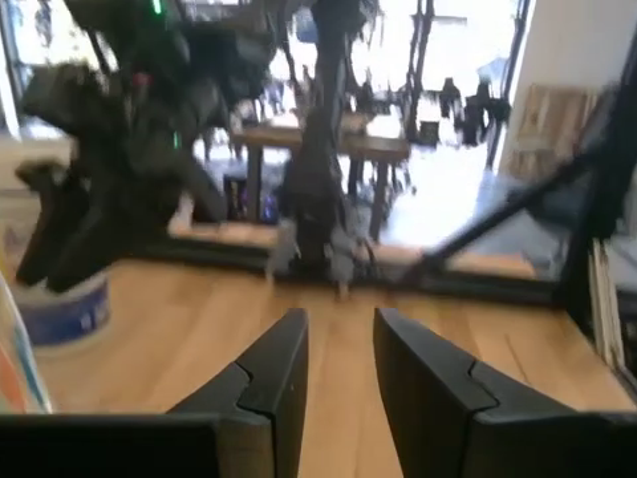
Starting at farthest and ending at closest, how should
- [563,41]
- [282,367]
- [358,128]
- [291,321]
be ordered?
[563,41] > [358,128] > [291,321] > [282,367]

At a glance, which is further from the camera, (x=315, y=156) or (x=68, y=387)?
(x=315, y=156)

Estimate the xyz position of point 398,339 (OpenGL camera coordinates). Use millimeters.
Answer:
(16, -20, -85)

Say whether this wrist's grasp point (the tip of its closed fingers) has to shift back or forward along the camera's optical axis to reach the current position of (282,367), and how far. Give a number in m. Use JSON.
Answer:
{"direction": "back", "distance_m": 0.038}

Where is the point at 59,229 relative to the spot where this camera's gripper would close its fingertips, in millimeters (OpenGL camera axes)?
(-188, 27, -183)

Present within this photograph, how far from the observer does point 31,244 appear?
0.926 feet

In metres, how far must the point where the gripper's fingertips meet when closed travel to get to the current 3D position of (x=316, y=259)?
0.509

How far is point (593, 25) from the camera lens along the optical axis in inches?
156.85

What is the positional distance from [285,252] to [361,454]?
0.332 meters

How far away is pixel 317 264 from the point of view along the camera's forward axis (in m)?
0.620

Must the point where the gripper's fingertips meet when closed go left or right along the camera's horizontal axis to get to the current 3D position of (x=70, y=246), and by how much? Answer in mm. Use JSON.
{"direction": "left", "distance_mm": 159}

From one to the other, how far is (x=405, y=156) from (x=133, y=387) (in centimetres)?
162.8

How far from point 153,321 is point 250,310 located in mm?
119

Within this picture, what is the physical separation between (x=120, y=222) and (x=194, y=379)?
21.3 cm

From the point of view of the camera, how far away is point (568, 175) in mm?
530

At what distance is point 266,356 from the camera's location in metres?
0.075

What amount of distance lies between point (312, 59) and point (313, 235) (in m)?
0.233

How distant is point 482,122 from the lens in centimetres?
187.5

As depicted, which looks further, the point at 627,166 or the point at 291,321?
the point at 627,166

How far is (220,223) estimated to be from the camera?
27.7cm

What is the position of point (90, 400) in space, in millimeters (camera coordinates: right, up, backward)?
(-211, -149, -387)

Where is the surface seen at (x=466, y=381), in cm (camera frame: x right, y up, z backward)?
(2.3, -2.2, -6.7)

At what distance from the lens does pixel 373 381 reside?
1.450ft

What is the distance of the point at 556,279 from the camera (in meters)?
0.600

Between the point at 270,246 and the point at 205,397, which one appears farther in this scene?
the point at 270,246

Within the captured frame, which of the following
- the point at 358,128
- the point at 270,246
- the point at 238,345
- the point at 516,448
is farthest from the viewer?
the point at 358,128

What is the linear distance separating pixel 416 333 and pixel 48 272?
0.281 m
